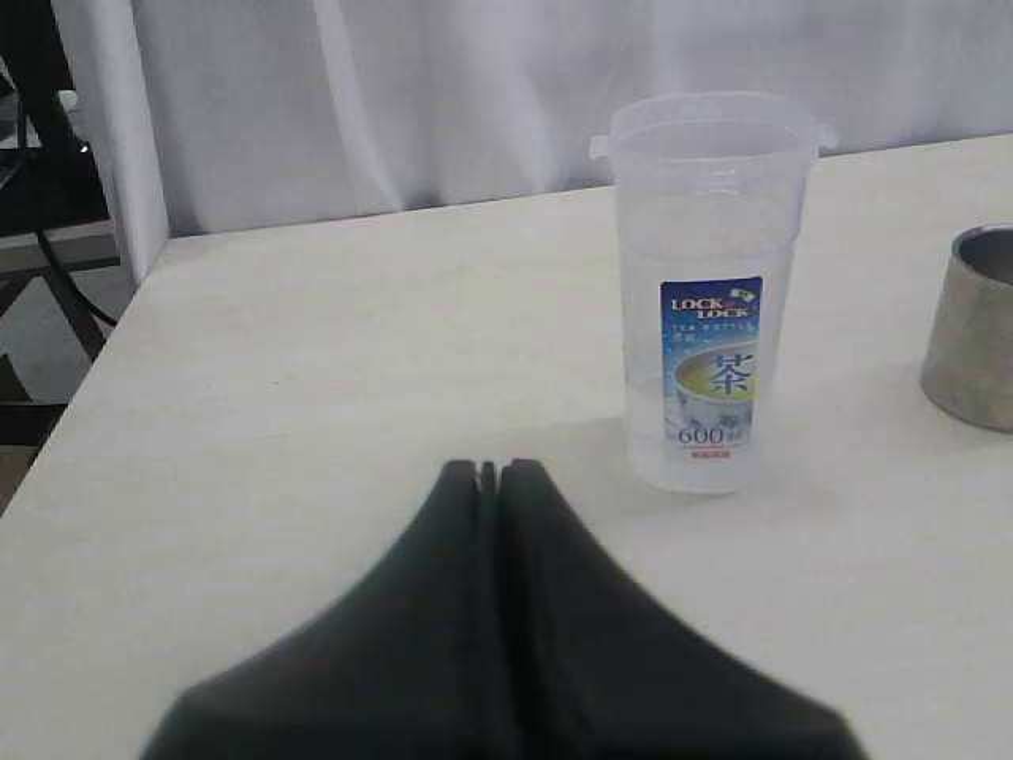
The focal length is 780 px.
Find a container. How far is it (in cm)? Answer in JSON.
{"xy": [713, 285], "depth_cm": 30.0}
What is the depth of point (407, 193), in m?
0.67
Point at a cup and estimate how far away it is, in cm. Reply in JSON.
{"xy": [974, 333], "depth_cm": 36.8}
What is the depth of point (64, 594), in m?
0.35
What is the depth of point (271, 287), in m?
0.58
